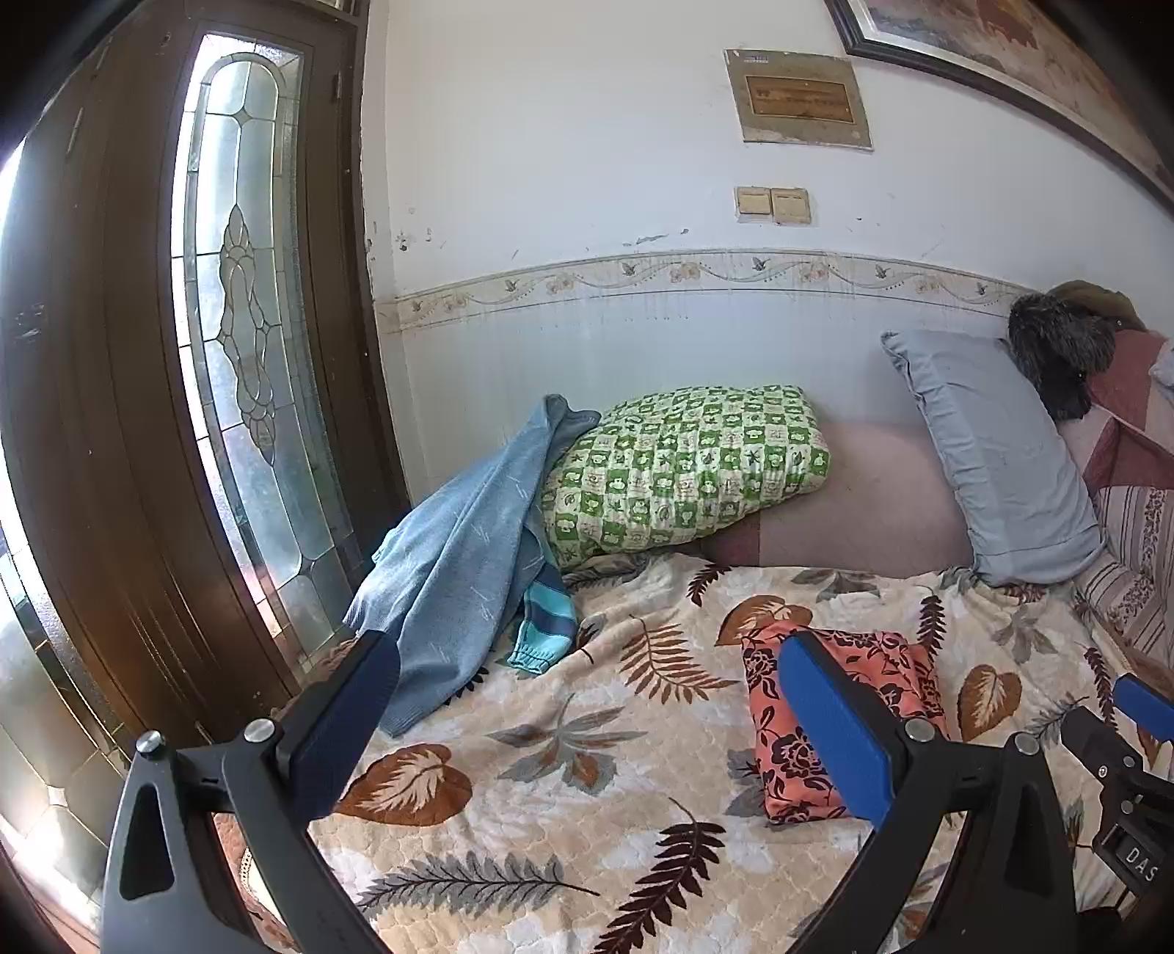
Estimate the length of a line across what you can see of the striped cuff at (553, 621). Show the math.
True size ≈ 8.0 cm
Opposite edges: (523, 614), (577, 627)
Size in pixels = √((577 - 523)² + (627 - 614)²) = 56 px
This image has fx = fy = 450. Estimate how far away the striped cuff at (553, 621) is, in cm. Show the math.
Depth = focal length · true size / size in pixels = 450 · 8.0 / 56 = 64.3 cm
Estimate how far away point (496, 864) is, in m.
0.31
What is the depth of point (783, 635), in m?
0.51
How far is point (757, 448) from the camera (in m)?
0.69
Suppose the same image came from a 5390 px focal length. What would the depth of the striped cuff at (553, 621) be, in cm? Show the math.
Depth = focal length · true size / size in pixels = 5390 · 8.0 / 56 = 770.0 cm
